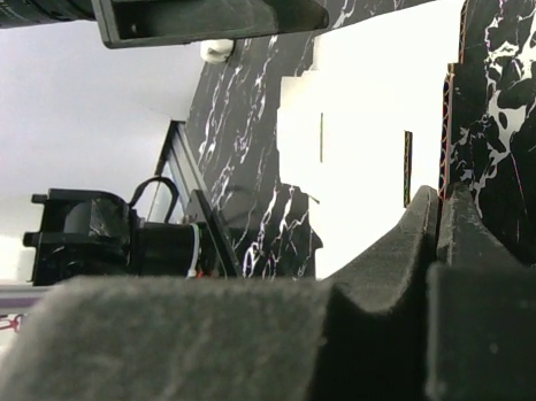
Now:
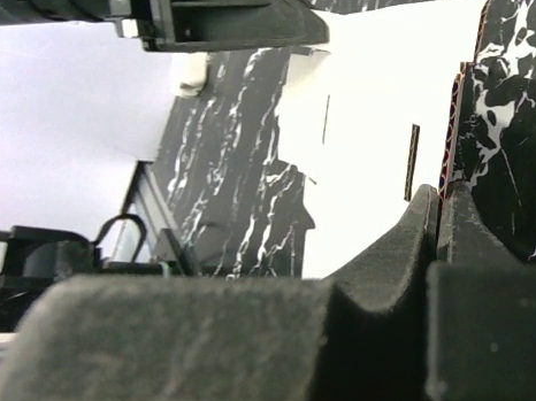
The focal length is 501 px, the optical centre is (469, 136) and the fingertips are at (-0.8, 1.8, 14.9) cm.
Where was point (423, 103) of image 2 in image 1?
[416, 110]
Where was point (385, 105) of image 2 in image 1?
[377, 114]
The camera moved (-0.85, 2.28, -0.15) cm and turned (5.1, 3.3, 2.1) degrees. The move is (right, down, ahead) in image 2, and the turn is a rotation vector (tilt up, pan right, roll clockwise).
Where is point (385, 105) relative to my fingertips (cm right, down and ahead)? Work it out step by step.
In image 1: (377, 114)
Lens distortion: small
Corrected for the turn = (377, 114) rotated by (-5.1, -3.3, -2.1) degrees = (347, 163)
Parallax in y = 163 - 105 = 58 px
Pixels from centre = 163 - 136 = 27 px
Depth = (focal length * move down - pixels from centre * move ahead) / parallax = (501 * 2.28 - 27 * (-0.15)) / 58 = (1142.28 - (-4.05)) / 58 = 1146.33 / 58 = 19.8 cm
Right of the camera = (x - centre x) * depth / focal length = (385 - 469) * 19.8 / 501 = -3.3 cm
Down from the camera = (y - centre y) * depth / focal length = (105 - 136) * 19.8 / 501 = -1.2 cm
From the fingertips = (right, down, depth) - fingertips = (-3.3, -1.2, 19.8) - (-0.8, 1.8, 14.9) = (-2.5, -3.0, 4.9) cm
Between the fingers? no
